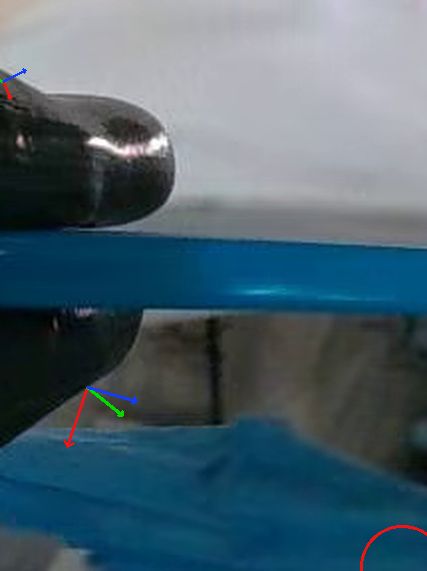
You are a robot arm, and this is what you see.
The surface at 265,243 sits 74 mm from the camera.
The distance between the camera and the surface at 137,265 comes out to 68 mm.
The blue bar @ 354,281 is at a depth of 76 mm.
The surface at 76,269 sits 66 mm from the camera.
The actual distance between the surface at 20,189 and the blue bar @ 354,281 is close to 32 mm.
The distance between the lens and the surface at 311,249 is 75 mm.
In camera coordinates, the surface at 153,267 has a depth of 69 mm.
